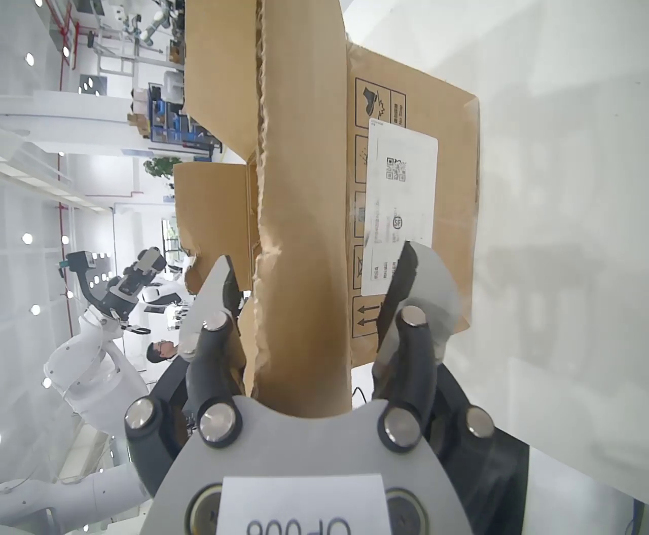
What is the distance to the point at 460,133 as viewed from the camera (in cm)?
20.6

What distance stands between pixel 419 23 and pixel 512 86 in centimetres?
16.0

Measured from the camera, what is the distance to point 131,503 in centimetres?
45.1

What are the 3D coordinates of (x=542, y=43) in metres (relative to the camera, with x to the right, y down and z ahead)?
(0.185, -0.176, 0.168)

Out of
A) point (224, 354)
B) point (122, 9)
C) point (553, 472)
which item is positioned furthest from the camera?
point (122, 9)

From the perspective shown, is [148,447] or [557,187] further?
[557,187]

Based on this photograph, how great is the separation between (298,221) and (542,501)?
309mm

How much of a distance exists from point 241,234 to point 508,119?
382 mm

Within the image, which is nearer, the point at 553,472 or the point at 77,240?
the point at 553,472

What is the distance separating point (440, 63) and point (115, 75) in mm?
6648

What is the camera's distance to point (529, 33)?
17.5cm

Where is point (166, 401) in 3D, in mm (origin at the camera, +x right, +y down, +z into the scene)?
(-46, 44, 74)

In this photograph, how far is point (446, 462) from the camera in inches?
2.45

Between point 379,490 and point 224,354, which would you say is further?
point 224,354

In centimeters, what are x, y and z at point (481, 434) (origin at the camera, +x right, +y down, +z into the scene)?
(4.7, 4.9, 6.3)

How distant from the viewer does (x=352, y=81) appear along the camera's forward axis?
6.10 inches

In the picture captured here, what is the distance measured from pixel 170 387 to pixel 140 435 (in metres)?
0.01

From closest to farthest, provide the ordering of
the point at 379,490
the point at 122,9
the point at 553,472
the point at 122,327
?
the point at 379,490
the point at 553,472
the point at 122,327
the point at 122,9

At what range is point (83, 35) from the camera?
4.14 m

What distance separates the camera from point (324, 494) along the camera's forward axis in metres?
0.05

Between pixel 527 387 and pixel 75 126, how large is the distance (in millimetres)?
6630

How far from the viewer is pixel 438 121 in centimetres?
19.3

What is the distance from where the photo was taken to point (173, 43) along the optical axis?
3.75 m
